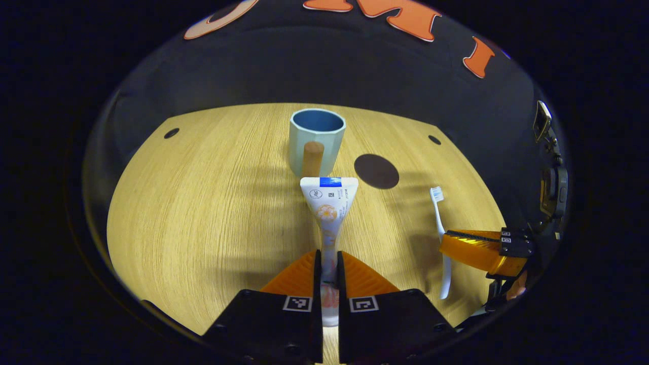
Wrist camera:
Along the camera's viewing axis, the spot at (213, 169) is 0.25m out.
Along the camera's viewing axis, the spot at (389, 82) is 0.36m out.
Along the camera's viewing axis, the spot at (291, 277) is 0.09m out.
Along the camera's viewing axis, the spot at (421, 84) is 0.34m out.
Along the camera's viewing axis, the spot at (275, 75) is 0.32m out.
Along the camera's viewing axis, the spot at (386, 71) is 0.33m out.
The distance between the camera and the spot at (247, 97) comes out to 0.36m.
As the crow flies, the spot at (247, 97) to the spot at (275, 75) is 0.11m.
